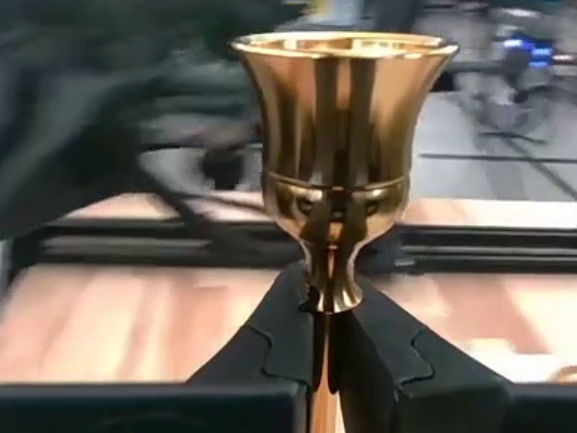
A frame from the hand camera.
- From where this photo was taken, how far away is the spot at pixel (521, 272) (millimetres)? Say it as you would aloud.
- Five hundred seventy-eight millimetres.
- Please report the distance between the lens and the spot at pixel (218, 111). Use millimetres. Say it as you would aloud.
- Two hundred twenty-six millimetres.
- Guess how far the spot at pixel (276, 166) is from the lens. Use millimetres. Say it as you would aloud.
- Eighty-five millimetres.
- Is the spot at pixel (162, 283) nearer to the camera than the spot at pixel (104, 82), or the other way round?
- The spot at pixel (104, 82).
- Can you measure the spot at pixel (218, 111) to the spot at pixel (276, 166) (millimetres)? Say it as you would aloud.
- One hundred fifty millimetres.
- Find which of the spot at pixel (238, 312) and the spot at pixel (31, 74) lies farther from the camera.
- The spot at pixel (238, 312).
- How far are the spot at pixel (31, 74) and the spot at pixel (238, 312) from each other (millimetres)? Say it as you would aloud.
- Three hundred forty millimetres.
